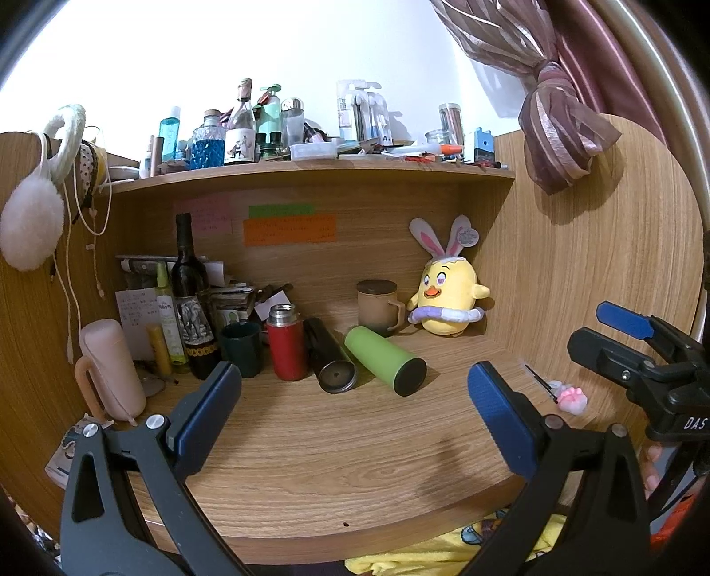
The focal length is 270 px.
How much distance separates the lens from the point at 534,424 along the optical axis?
0.208 ft

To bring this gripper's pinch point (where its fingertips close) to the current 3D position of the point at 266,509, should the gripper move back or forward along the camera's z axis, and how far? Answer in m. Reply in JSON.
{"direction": "forward", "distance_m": 0.070}

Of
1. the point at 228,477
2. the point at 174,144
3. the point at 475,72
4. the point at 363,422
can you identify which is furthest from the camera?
the point at 475,72

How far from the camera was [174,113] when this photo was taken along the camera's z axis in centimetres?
36.3

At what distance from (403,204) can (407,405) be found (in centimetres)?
45.5

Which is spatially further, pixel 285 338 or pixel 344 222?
pixel 344 222

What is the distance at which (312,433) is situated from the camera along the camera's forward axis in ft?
1.066

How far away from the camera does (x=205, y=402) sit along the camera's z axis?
76 mm

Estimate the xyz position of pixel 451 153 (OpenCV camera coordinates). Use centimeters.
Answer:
(17.9, -25.0, 43.7)

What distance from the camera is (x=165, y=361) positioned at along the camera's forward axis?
16.46 inches

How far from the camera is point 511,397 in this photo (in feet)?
0.256

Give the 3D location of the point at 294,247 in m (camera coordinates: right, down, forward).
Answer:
(-0.136, -0.092, 0.602)

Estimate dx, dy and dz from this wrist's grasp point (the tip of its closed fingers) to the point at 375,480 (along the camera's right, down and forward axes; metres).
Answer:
(0.023, 0.180, 0.117)

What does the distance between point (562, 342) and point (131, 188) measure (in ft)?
2.466

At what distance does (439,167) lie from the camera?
40.0cm

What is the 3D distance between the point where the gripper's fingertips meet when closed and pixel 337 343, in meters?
0.353

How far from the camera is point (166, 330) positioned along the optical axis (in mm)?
417

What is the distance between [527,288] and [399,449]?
0.372m

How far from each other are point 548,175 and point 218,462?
0.575 meters

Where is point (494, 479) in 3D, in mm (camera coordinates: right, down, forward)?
(159, 217, 222)

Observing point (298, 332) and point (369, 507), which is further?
point (298, 332)

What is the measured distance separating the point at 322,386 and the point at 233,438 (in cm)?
16.5

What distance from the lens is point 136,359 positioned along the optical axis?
0.411 meters

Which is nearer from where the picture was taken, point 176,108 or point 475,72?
point 176,108

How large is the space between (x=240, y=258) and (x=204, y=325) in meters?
0.212

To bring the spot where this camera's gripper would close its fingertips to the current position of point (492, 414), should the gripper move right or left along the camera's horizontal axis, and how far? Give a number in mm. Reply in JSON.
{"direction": "right", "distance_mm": 51}

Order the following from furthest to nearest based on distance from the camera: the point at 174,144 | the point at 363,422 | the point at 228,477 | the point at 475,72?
the point at 475,72 > the point at 174,144 > the point at 363,422 > the point at 228,477
